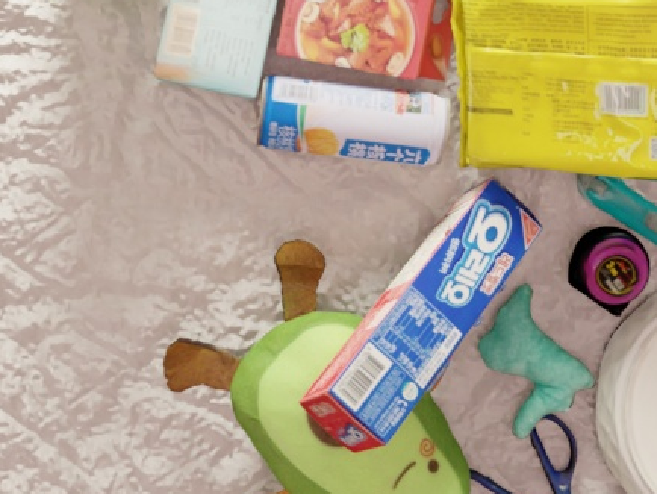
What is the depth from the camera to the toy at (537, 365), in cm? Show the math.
Opposite edges: (497, 310), (569, 408)
Real span across the line of sight ≈ 9.0 cm
Span in the image = √((569 − 497)² + (408 − 310)²) = 122 px
Focal length ≈ 1390 px
Distance from the camera = focal length × real span ÷ span in the image = 1390 × 9.0 ÷ 122 = 102.5 cm
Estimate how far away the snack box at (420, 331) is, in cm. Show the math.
Opposite edges: (516, 198), (327, 440)
Real span across the line of sight ≈ 21.2 cm
Span in the image = √((516 − 327)² + (440 − 198)²) = 307 px
Distance from the camera = focal length × real span ÷ span in the image = 1390 × 21.2 ÷ 307 = 96.0 cm
